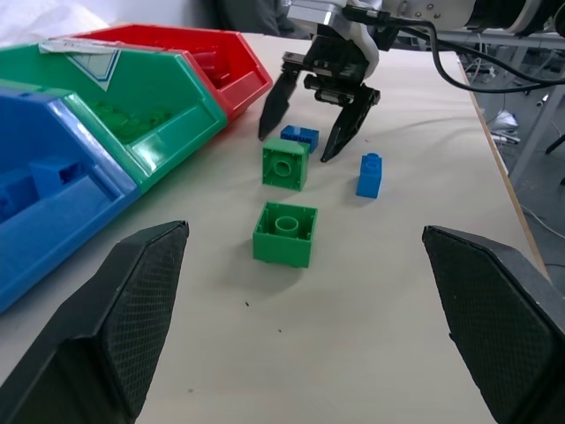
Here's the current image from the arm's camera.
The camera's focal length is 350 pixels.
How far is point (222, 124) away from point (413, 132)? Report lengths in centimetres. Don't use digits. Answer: Nineteen centimetres.
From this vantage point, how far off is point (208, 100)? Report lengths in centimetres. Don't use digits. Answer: Twenty-seven centimetres.
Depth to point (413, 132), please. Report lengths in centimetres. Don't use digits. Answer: Thirty-four centimetres.
